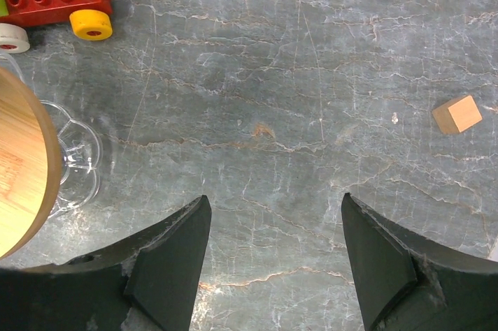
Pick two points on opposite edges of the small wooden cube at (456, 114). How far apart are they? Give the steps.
Real size ~ 2.9 cm
Edge pixels: (450, 100), (464, 130)
Size in the image = sqrt((464 - 450)**2 + (130 - 100)**2) = 33 px
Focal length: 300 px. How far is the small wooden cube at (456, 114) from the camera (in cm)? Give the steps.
Distance = focal length * real size / size in the image = 300 * 2.9 / 33 = 26.4 cm
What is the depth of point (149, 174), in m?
0.260
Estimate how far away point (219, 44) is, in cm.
26.1
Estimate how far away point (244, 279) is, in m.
0.274
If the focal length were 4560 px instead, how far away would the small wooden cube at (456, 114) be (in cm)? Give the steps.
Distance = focal length * real size / size in the image = 4560 * 2.9 / 33 = 400.7 cm
